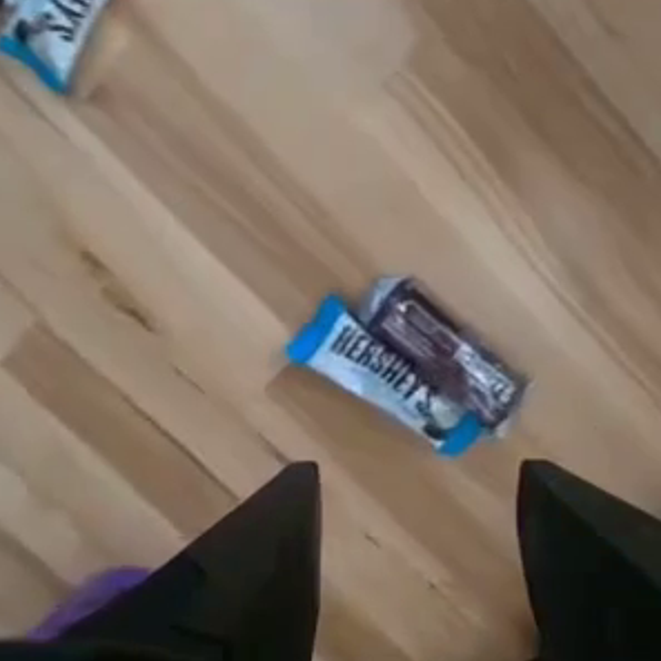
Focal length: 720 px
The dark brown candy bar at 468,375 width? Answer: approximately 2.5 centimeters
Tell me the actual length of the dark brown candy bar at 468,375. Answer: approximately 8.0 centimeters
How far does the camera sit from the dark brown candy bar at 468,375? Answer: approximately 30.9 centimeters
